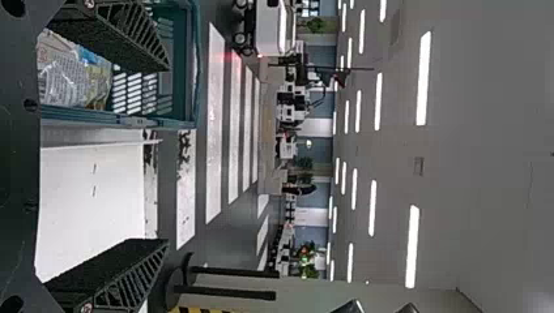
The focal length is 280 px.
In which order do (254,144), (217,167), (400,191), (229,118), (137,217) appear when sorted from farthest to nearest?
1. (254,144)
2. (400,191)
3. (229,118)
4. (217,167)
5. (137,217)

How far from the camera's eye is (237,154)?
449.6cm

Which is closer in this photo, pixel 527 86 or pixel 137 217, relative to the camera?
pixel 137 217

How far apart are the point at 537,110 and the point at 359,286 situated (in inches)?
83.81

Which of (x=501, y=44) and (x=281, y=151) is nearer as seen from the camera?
(x=501, y=44)

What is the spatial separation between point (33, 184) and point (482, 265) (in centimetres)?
319.1

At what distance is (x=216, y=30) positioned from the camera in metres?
3.286

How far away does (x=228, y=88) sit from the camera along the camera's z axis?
3867 mm

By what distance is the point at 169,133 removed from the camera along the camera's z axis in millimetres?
2263

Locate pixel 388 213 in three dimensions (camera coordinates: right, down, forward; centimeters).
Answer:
(206.3, 107.9, 523.0)

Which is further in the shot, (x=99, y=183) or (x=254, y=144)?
(x=254, y=144)

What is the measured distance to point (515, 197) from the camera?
212.8 cm

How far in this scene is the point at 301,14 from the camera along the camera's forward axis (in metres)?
13.044

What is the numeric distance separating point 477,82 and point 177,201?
117.40 inches

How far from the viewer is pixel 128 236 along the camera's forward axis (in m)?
0.549

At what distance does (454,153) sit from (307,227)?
35.247ft

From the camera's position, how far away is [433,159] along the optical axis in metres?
3.532

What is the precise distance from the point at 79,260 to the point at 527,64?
2.825 metres

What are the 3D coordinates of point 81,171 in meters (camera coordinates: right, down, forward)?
(-0.297, 0.025, 0.427)

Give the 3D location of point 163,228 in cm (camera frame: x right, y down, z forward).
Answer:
(-89.3, 58.4, 222.9)

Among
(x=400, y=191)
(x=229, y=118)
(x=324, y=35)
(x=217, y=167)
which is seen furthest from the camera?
(x=324, y=35)

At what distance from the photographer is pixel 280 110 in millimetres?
8994

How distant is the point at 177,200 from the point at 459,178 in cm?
279.2
